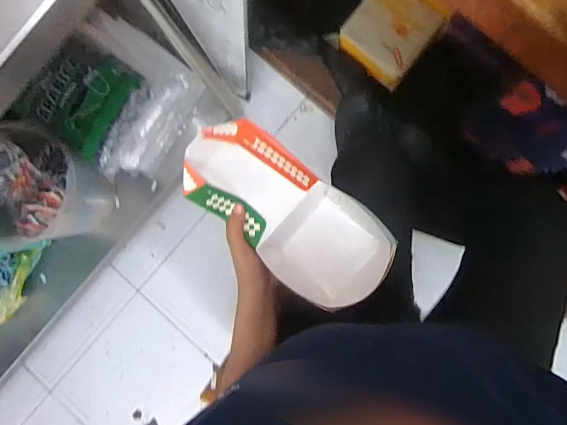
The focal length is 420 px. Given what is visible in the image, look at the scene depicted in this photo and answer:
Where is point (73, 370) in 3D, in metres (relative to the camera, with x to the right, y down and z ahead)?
(-0.638, 0.479, 1.264)

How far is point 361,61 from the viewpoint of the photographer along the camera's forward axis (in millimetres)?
999

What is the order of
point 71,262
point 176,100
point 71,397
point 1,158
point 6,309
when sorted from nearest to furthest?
point 1,158 < point 176,100 < point 6,309 < point 71,262 < point 71,397

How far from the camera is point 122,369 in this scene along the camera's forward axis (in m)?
1.263

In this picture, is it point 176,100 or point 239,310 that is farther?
point 176,100

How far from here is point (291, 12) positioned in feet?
3.643

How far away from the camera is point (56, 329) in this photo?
1232mm

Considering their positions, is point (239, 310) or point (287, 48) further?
point (287, 48)

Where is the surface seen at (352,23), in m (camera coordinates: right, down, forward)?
(0.161, -0.445, 0.977)

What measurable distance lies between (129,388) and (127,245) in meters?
0.440

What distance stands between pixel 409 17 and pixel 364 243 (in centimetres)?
69.6

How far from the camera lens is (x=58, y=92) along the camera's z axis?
2.621 feet

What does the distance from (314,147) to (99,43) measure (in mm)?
626

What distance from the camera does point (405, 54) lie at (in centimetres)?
96.1

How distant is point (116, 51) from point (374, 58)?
1.863ft

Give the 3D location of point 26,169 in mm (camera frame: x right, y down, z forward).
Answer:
(-504, -84, 815)

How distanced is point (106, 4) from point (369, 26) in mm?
603

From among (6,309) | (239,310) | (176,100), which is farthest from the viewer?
(6,309)

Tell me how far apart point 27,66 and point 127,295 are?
96.6 centimetres

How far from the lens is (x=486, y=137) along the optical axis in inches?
36.71

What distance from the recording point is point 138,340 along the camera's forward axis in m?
1.259

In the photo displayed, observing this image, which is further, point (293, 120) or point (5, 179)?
point (293, 120)

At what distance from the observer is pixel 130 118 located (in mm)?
828
